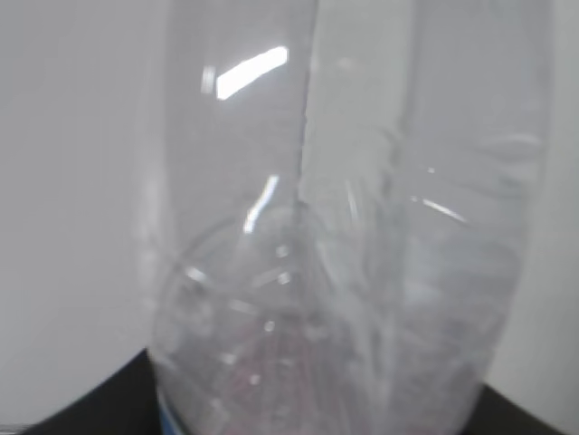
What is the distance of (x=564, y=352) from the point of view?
0.230 m

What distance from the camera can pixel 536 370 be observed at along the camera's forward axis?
252mm

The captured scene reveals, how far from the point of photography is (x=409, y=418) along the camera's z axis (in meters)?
0.085

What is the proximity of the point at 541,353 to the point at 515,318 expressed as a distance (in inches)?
1.08

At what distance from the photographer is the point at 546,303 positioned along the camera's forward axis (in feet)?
0.797

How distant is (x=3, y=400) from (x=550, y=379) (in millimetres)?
326

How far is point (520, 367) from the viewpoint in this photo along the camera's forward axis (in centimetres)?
26.6

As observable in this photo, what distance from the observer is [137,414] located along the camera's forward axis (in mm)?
69

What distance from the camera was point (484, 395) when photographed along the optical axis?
77mm

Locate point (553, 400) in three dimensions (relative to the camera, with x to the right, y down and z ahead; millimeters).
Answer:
(140, 104, 238)

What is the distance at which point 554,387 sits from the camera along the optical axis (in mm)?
238

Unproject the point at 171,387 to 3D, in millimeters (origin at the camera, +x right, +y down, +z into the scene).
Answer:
(-21, 33, 79)

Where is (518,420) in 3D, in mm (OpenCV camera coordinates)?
(36, 34, 70)

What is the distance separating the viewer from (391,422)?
0.095m
